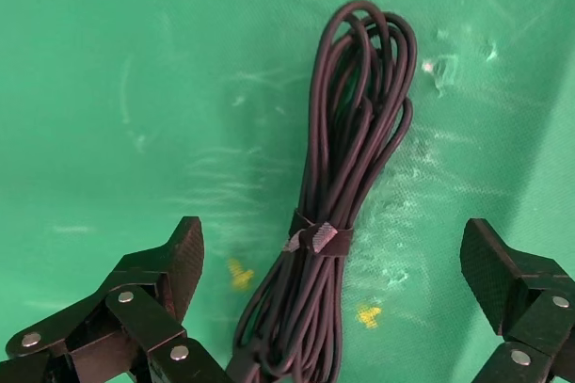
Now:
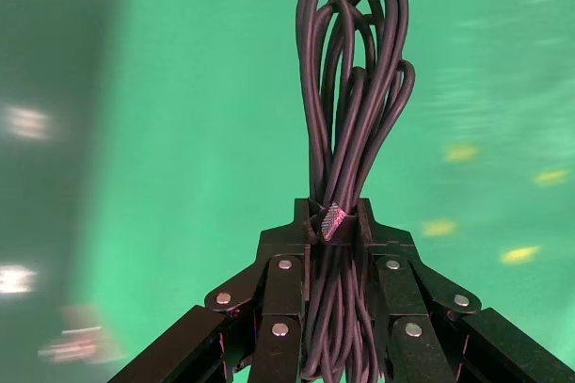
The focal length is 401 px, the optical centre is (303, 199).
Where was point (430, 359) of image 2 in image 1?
on the gripper
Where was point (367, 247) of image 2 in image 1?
on the gripper
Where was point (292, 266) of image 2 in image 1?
on the gripper
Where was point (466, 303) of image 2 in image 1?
on the gripper
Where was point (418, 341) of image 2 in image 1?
on the gripper
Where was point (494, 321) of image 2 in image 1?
on the gripper
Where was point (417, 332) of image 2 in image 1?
on the gripper
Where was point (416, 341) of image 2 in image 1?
on the gripper
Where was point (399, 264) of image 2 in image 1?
on the gripper
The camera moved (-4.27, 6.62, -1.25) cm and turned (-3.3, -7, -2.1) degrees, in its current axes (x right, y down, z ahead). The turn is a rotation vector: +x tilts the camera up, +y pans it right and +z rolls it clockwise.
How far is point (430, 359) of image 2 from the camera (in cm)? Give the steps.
Same point in image 1: it moves with the camera, so can't triangulate
Estimated depth ≈ 8.5 cm
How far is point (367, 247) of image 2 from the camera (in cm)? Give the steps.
Same point in image 1: it moves with the camera, so can't triangulate
Estimated depth ≈ 13.0 cm
